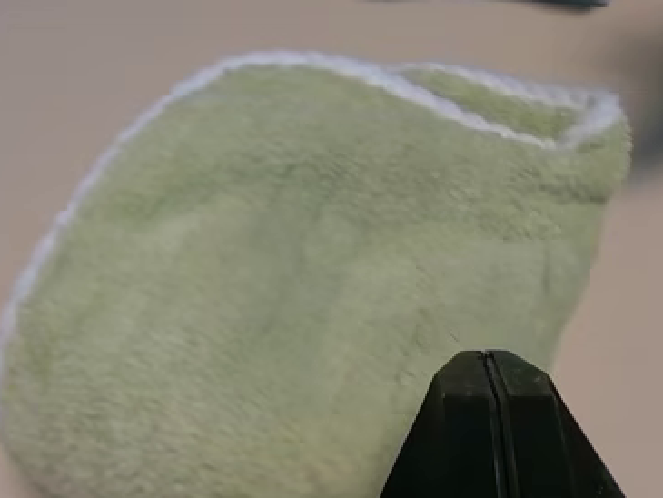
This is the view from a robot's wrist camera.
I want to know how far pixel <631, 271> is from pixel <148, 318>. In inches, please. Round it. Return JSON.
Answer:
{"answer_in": 6}
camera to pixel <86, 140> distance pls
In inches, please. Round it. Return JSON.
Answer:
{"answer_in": 12}
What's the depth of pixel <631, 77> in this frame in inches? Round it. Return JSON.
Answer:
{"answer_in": 12}
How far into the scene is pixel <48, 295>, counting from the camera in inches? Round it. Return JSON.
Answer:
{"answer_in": 7}
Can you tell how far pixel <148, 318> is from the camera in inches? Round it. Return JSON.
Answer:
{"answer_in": 7}
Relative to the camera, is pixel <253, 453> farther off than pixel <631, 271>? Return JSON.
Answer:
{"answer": false}
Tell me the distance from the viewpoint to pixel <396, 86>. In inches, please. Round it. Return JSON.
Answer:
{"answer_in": 9}
